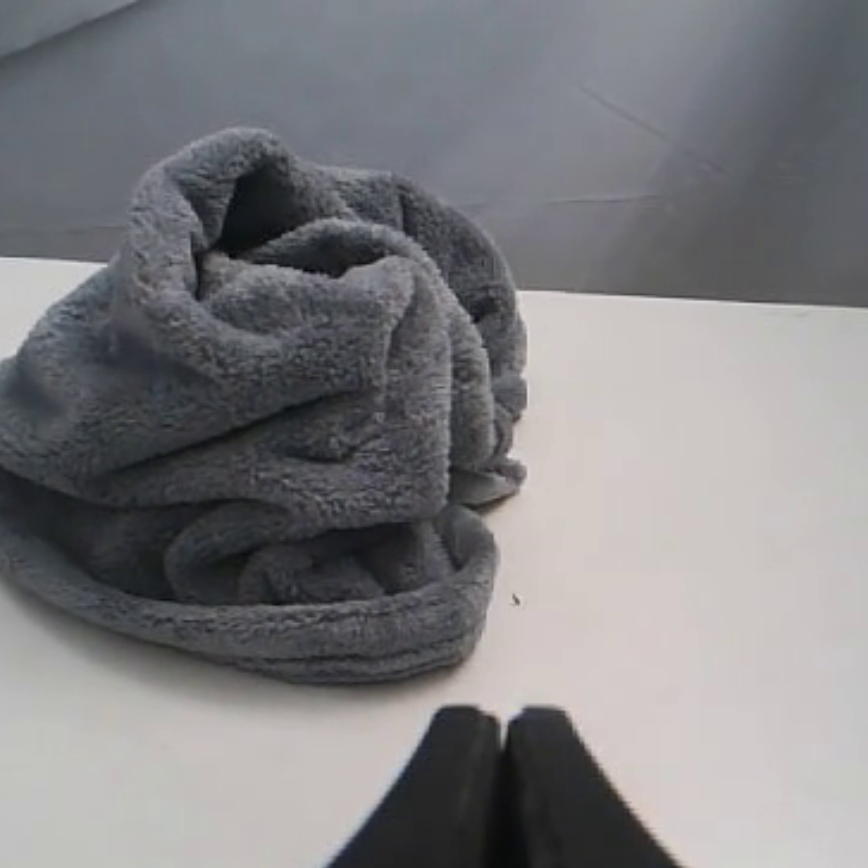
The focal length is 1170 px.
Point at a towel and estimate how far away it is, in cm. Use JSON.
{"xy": [237, 454], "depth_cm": 38.1}
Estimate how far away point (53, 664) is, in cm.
39.1
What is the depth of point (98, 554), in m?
0.42
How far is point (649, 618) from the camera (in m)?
0.43
